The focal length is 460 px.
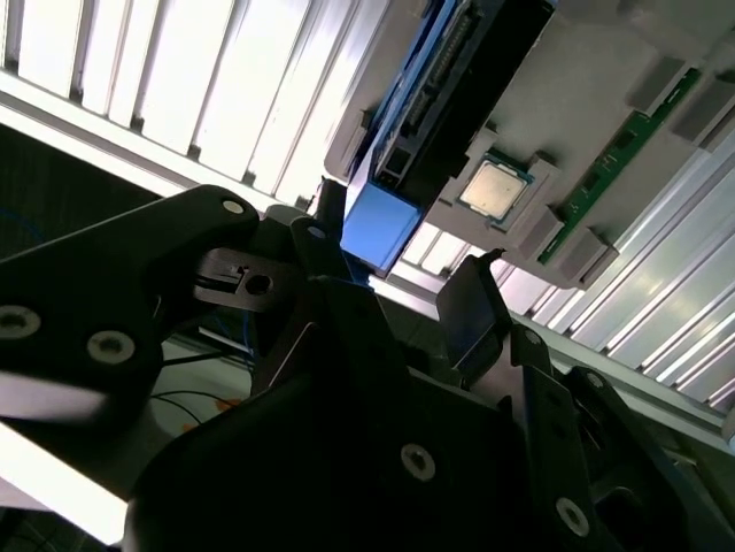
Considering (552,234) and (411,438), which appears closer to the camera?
(411,438)

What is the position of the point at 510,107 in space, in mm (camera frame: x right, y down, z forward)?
(87, -100, 274)

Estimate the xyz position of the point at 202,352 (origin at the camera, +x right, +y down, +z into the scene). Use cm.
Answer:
(-47.1, 22.8, 130.7)

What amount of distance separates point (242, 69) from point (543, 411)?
0.268 m

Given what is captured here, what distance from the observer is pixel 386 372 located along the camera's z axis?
2.98 inches

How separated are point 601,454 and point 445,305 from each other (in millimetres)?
66

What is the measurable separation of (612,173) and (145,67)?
0.292m

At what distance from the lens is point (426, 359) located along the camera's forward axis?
140.4 centimetres

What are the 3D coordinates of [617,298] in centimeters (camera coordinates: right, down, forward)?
(19.4, 1.9, 34.9)

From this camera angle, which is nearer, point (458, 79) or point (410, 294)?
point (458, 79)

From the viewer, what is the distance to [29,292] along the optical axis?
6.3cm

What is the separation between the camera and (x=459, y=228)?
317mm

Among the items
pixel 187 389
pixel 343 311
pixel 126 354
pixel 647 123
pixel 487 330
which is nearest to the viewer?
pixel 126 354

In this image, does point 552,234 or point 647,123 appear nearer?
point 647,123

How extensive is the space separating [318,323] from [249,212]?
0.036m

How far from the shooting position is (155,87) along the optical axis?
11.27 inches

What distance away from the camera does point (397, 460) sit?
0.061 m

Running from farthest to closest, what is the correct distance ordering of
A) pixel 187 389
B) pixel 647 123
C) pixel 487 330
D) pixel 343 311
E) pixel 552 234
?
pixel 187 389 → pixel 552 234 → pixel 647 123 → pixel 487 330 → pixel 343 311

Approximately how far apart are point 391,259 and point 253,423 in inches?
3.98

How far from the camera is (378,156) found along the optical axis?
15.3cm

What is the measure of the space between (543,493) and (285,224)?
0.272 ft

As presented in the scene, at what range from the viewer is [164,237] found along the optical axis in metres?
0.086

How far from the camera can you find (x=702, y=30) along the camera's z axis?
0.132 m
